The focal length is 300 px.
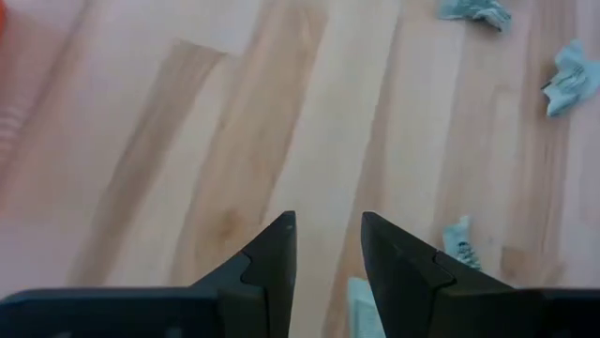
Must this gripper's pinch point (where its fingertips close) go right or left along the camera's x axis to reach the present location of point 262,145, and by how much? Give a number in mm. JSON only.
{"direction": "left", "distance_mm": 33}

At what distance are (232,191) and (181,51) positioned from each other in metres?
0.09

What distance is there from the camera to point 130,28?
18.1 cm

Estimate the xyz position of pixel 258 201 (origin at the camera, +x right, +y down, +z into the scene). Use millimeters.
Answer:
(-24, 16, 166)

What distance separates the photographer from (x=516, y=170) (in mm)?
183

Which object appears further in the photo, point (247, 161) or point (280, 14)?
point (280, 14)

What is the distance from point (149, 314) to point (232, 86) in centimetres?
16.0

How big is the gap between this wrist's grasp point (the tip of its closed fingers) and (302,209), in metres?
0.06

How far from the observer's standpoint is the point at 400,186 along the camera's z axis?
0.17m

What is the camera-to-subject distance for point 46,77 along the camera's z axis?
170 millimetres

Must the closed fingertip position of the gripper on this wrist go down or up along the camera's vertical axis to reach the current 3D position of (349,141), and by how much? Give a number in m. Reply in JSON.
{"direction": "up", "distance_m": 0.037}

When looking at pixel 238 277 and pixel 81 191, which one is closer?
pixel 238 277

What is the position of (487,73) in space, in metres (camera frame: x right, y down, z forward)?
(0.119, -0.064, 0.195)

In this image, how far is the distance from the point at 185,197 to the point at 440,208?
143mm

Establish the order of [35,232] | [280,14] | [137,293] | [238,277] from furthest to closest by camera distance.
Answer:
[280,14] → [35,232] → [238,277] → [137,293]

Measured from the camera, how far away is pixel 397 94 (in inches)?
7.36

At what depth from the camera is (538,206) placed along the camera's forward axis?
18.0 centimetres

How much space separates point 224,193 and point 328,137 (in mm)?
67

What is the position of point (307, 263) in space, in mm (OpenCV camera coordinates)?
(3, 49, 162)

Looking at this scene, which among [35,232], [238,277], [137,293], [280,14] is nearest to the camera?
[137,293]

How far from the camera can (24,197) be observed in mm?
156

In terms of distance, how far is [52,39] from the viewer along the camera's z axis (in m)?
0.17

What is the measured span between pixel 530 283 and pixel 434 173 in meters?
0.08

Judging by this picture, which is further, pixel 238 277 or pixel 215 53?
pixel 215 53

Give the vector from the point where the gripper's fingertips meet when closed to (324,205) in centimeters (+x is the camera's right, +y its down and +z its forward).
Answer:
(0.2, -0.1, 6.0)

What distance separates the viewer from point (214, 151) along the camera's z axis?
170 mm

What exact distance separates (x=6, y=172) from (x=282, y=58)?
16.2 cm
